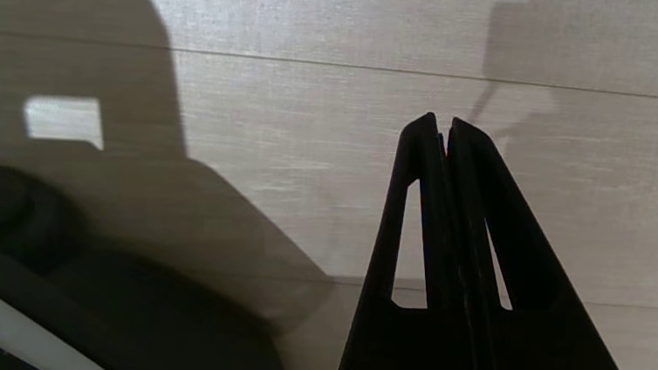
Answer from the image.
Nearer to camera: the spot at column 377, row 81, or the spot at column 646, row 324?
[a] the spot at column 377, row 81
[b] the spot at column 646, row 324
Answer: [a]
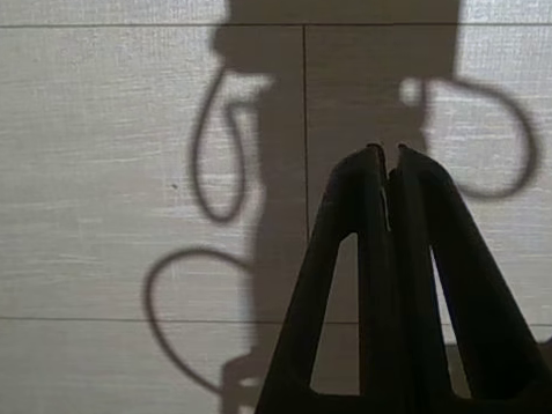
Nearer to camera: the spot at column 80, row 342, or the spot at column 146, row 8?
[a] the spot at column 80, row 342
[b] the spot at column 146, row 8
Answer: [b]
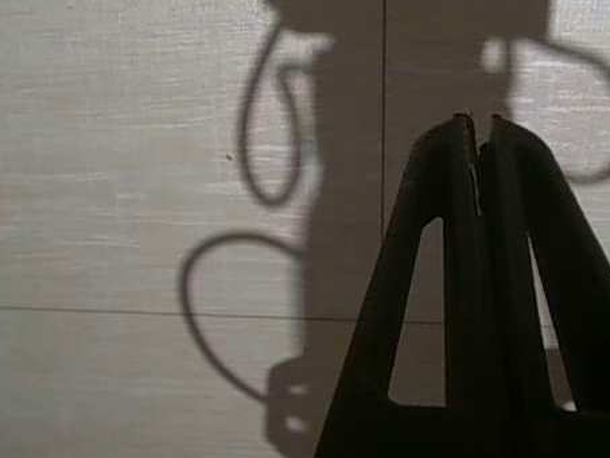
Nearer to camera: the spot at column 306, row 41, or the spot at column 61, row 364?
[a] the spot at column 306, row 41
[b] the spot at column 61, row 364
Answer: [a]
